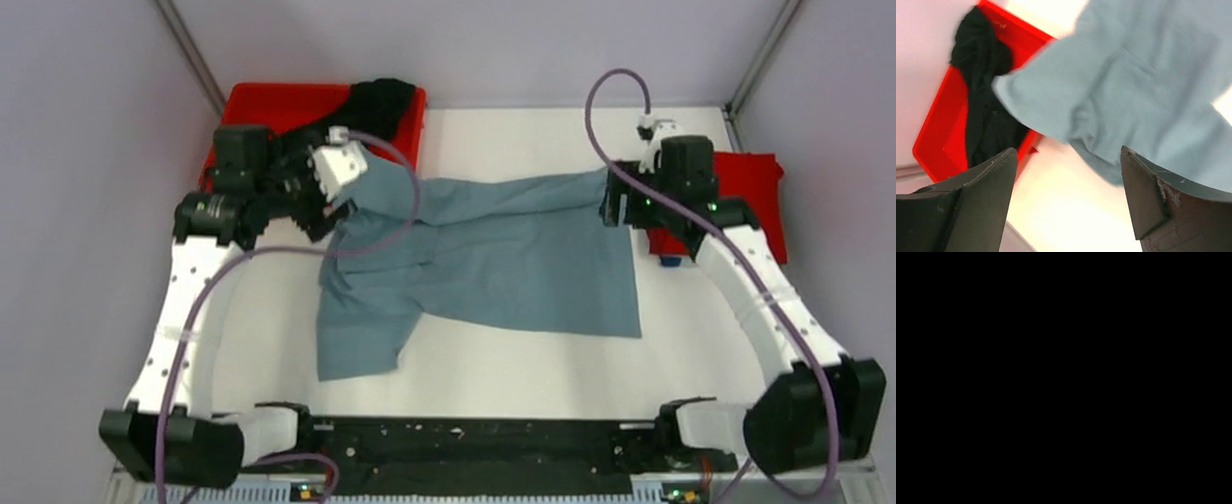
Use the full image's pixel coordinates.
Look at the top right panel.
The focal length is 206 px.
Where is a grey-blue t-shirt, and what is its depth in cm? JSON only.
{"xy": [1147, 89], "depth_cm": 37.0}
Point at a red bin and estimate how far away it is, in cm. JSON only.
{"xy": [938, 136], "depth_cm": 55.7}
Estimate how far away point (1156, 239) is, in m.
0.087
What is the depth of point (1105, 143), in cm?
40.1
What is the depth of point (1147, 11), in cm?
37.1
